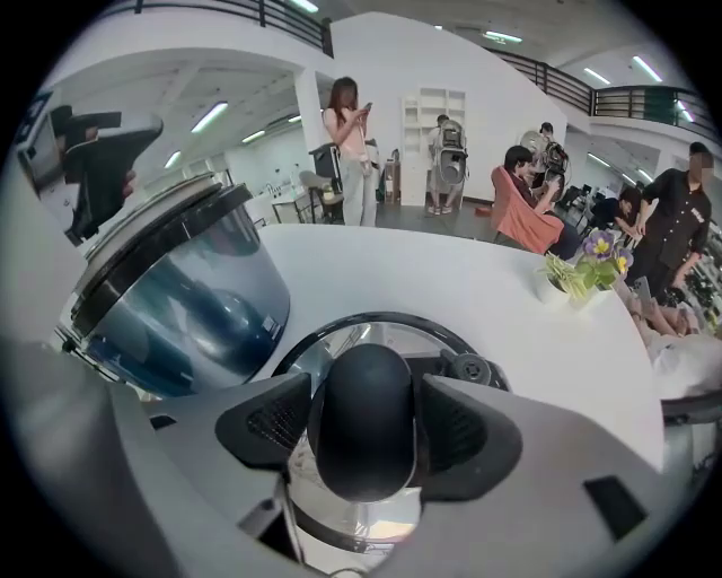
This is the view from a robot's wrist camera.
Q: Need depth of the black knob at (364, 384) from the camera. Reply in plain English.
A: The depth is 7.8 cm.
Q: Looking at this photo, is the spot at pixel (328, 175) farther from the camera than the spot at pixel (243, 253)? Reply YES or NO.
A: YES
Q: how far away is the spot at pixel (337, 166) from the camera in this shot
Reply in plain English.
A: I'd say 190.5 cm.
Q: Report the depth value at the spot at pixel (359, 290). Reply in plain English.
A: About 28.3 cm.
